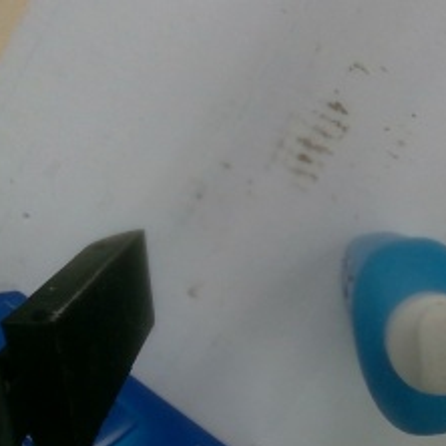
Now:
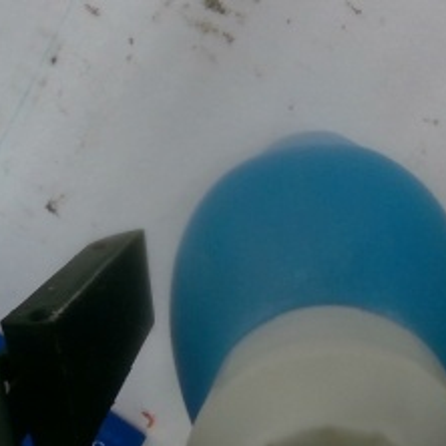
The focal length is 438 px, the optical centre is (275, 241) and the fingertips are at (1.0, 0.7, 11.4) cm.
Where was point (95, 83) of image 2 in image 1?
[226, 209]
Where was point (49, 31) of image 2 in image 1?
[197, 179]
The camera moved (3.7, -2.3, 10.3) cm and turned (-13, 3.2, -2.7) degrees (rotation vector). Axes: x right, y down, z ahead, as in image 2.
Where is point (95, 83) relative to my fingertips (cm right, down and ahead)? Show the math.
Same point in image 1: (226, 209)
Lens distortion: small
Without the rotation = (226, 209) rotated by (13, -3.2, 2.7) degrees = (202, 102)
Parallax in x = 202 - 95 = 107 px
Pixels from centre = 202 - 275 = -73 px
Depth = (focal length · move right - pixels from centre · move ahead) / parallax = (438 · 3.7 - (-73) · 10.3) / 107 = (1620.6 - (-751.9)) / 107 = 2372.5 / 107 = 22.2 cm
Right of the camera ≈ -9.2 cm
Down from the camera ≈ -8.1 cm
Offset = (right, down, depth) - fingertips = (-9.2, -8.1, 22.2) - (1.0, 0.7, 11.4) = (-10.2, -8.8, 10.8) cm
Between the fingers? no
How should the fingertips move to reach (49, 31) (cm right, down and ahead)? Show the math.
Same point in image 1: (197, 179)
Lens distortion: small
Without the rotation = (197, 179) rotated by (13, -3.2, 2.7) degrees = (171, 66)
Parallax in x = 171 - 49 = 122 px
Pixels from centre = 171 - 275 = -104 px
Depth = (focal length · move right - pixels from centre · move ahead) / parallax = (438 · 3.7 - (-104) · 10.3) / 122 = (1620.6 - (-1071.2)) / 122 = 2691.8 / 122 = 22.1 cm
Right of the camera ≈ -11.6 cm
Down from the camera ≈ -10.7 cm
Offset = (right, down, depth) - fingertips = (-11.6, -10.7, 22.1) - (1.0, 0.7, 11.4) = (-12.6, -11.4, 10.7) cm
Between the fingers? no
